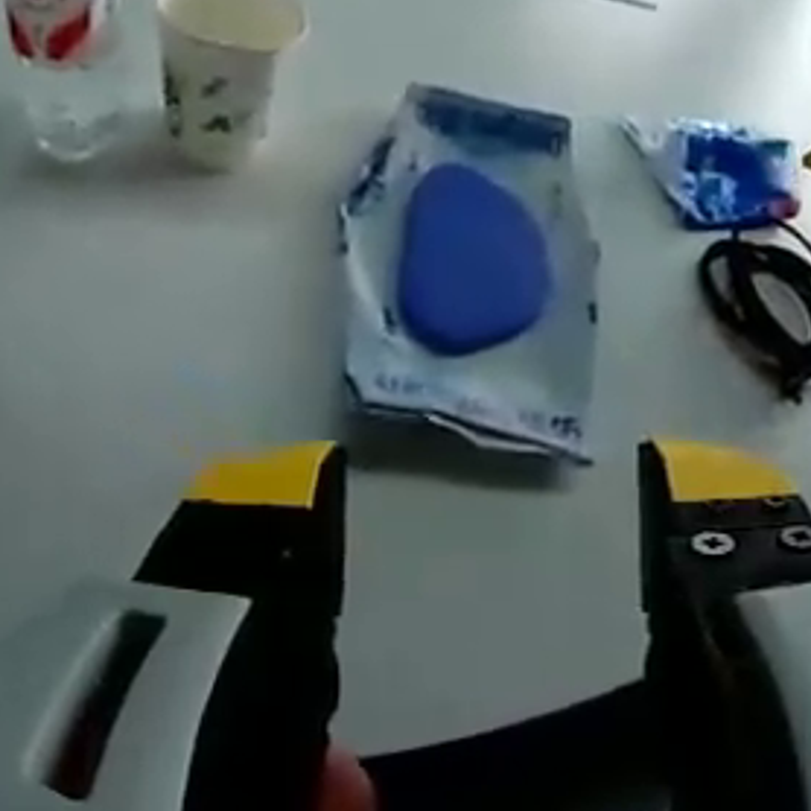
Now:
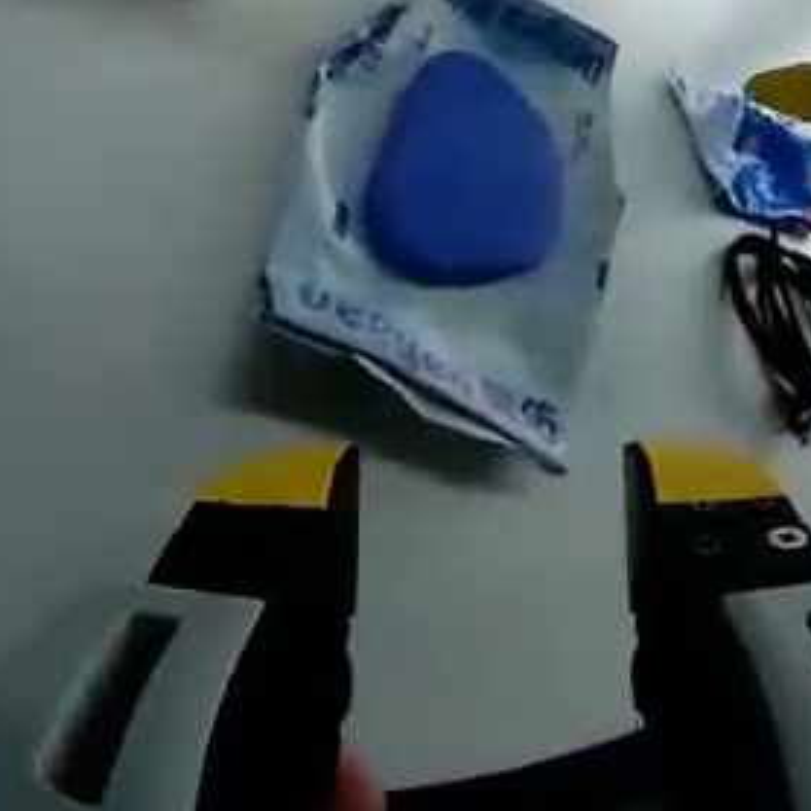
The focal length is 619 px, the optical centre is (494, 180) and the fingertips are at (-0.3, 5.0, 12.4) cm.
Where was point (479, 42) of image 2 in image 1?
[456, 150]
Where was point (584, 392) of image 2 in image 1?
[596, 401]
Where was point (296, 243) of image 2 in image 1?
[363, 346]
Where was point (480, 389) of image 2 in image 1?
[518, 418]
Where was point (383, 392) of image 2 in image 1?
[448, 435]
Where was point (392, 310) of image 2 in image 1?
[442, 378]
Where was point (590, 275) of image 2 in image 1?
[583, 315]
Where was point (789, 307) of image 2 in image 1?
[764, 295]
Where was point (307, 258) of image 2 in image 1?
[374, 355]
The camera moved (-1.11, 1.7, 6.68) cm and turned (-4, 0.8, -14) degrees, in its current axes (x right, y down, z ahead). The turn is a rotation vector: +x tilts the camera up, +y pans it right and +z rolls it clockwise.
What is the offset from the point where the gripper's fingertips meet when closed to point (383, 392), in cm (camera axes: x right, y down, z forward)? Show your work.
In image 1: (448, 435)
Lens distortion: too large to triangulate
Depth by eye ≈ 16.9 cm
Right of the camera ≈ -3.2 cm
Down from the camera ≈ 6.1 cm
From the fingertips = (right, down, depth) - fingertips = (-3.2, 6.1, 16.9) - (-0.3, 5.0, 12.4) = (-2.9, 1.1, 4.5) cm
Between the fingers? no
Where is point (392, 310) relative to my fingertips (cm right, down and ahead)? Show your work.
In image 1: (442, 378)
Lens distortion: small
With the camera's turn undone = (442, 378) rotated by (4, -0.8, 14) degrees = (394, 313)
Shift in y = 313 - 310 = 3 px, too small to triangulate
Depth by eye ≈ 17.4 cm
Right of the camera = (x - centre x) · depth / focal length = (392 - 494) · 17.4 / 619 = -2.9 cm
Down from the camera = (y - centre y) · depth / focal length = (310 - 180) · 17.4 / 619 = 3.7 cm
From the fingertips = (right, down, depth) - fingertips = (-2.9, 3.7, 17.4) - (-0.3, 5.0, 12.4) = (-2.6, -1.3, 5.0) cm
Between the fingers? no
